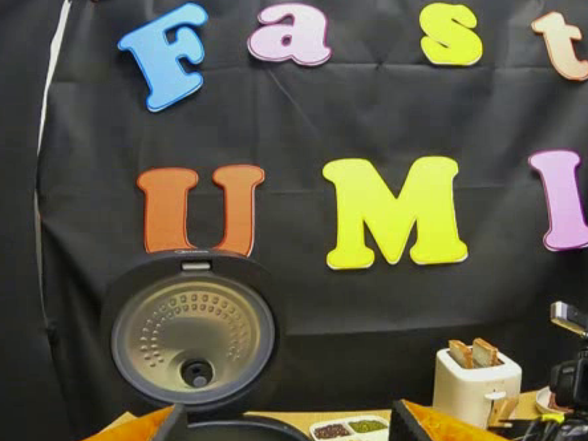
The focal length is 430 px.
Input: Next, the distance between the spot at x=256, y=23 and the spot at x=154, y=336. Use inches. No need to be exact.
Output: Straight line: 37 in.
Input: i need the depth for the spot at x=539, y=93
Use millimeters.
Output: I'd say 942 mm.
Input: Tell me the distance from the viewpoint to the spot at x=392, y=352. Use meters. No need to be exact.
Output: 0.87 m or so.
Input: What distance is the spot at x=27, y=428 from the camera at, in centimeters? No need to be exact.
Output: The depth is 75 cm.
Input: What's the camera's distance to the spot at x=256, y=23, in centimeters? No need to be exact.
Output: It's roughly 103 cm from the lens.
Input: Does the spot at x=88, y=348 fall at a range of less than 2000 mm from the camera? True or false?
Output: True
